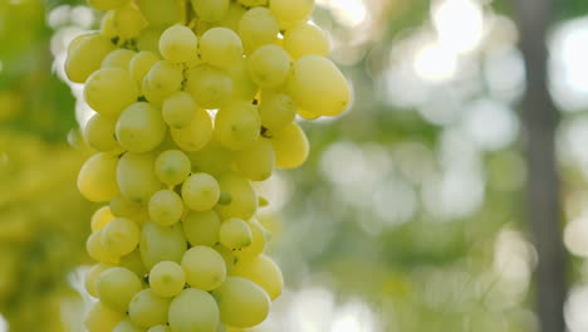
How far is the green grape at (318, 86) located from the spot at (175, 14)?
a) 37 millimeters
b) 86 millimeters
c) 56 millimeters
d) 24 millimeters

c) 56 millimeters

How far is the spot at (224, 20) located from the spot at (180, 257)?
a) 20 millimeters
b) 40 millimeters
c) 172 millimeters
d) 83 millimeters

d) 83 millimeters

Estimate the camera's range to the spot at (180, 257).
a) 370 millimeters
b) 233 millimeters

a) 370 millimeters

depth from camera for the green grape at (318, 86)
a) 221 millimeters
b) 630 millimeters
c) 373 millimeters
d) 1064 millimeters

c) 373 millimeters

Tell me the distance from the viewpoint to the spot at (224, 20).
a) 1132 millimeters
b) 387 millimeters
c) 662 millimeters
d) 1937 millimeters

b) 387 millimeters

